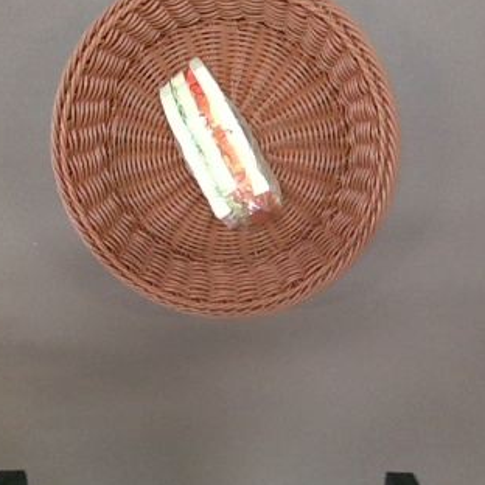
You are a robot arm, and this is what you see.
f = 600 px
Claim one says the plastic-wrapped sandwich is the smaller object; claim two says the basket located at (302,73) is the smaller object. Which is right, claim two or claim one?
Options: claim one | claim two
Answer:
claim one
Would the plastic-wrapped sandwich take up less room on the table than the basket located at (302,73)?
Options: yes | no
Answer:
yes
